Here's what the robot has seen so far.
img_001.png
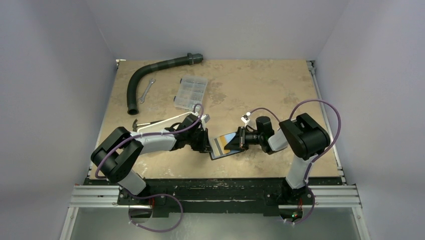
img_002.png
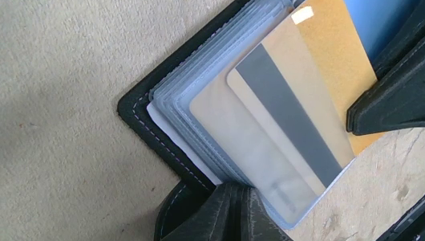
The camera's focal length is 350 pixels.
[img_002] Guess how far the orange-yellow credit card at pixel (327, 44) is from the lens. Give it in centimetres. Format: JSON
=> {"value_cm": 13.3}
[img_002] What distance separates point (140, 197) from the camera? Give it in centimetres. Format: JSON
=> {"value_cm": 13.7}
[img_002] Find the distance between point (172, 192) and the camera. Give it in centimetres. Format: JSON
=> {"value_cm": 14.2}
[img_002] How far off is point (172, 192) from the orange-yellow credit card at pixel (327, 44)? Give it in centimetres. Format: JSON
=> {"value_cm": 8.6}
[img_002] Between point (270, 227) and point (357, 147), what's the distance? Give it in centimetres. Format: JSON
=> {"value_cm": 9.1}
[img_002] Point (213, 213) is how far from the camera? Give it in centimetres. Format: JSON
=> {"value_cm": 10.5}
